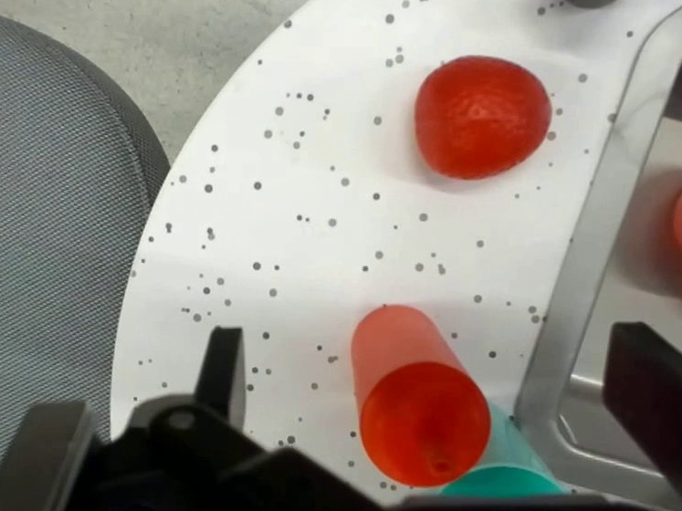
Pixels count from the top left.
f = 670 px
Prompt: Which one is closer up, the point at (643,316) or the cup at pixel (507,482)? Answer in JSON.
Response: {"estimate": "cup at pixel (507,482)"}

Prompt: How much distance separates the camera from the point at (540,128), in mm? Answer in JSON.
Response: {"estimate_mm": 223}

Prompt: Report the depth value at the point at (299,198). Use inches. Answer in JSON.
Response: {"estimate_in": 10.2}

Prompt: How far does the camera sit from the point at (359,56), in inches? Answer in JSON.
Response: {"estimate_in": 9.7}

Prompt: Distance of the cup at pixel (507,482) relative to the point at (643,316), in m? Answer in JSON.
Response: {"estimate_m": 0.160}

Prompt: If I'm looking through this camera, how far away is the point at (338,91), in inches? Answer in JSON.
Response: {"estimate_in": 9.9}

